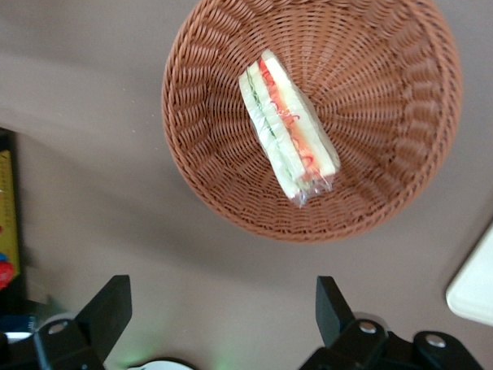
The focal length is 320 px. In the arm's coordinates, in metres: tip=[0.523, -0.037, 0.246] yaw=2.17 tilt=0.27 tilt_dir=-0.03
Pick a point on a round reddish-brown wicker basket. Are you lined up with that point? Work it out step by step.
Round reddish-brown wicker basket: at (224, 184)
Going straight down, the gripper lands at: (270, 147)
Gap right in the image ~ -0.054 m
Gap up in the image ~ -0.040 m
Image right, in the arm's axes = (cos(yaw), sin(yaw)) = (cos(2.17), sin(2.17)) = (-0.564, 0.826)
Image up, in the arm's axes = (-sin(yaw), cos(yaw)) = (-0.826, -0.564)
Move = gap right * image right + gap up * image up = -0.054 * (-0.564, 0.826) + (-0.040) * (-0.826, -0.564) = (0.063, -0.022) m
New position = tip + move = (0.523, -0.037) + (0.063, -0.022) = (0.586, -0.059) m
Distance to move = sqrt(0.063**2 + (-0.022)**2) = 0.067 m
Lined up (within 0.02 m)? 0.067 >= 0.02, so no
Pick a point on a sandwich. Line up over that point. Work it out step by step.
Sandwich: at (287, 126)
Going straight down, the gripper lands at: (270, 147)
Gap right in the image ~ 0.024 m
Gap up in the image ~ 0.047 m
Image right, in the arm's axes = (cos(yaw), sin(yaw)) = (cos(2.17), sin(2.17)) = (-0.564, 0.826)
Image up, in the arm's axes = (-sin(yaw), cos(yaw)) = (-0.826, -0.564)
Move = gap right * image right + gap up * image up = 0.024 * (-0.564, 0.826) + 0.047 * (-0.826, -0.564) = (-0.052, -0.007) m
New position = tip + move = (0.523, -0.037) + (-0.052, -0.007) = (0.471, -0.044) m
Distance to move = sqrt((-0.052)**2 + (-0.007)**2) = 0.052 m
Lined up already (within 0.02 m)? 0.052 >= 0.02, so no
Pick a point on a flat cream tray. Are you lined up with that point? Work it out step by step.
Flat cream tray: at (483, 285)
Going straight down, the gripper lands at: (270, 147)
Gap right in the image ~ 0.286 m
Gap up in the image ~ -0.181 m
Image right, in the arm's axes = (cos(yaw), sin(yaw)) = (cos(2.17), sin(2.17)) = (-0.564, 0.826)
Image up, in the arm's axes = (-sin(yaw), cos(yaw)) = (-0.826, -0.564)
Move = gap right * image right + gap up * image up = 0.286 * (-0.564, 0.826) + (-0.181) * (-0.826, -0.564) = (-0.012, 0.338) m
New position = tip + move = (0.523, -0.037) + (-0.012, 0.338) = (0.511, 0.301) m
Distance to move = sqrt((-0.012)**2 + 0.338**2) = 0.338 m
Lined up (within 0.02 m)? 0.338 >= 0.02, so no
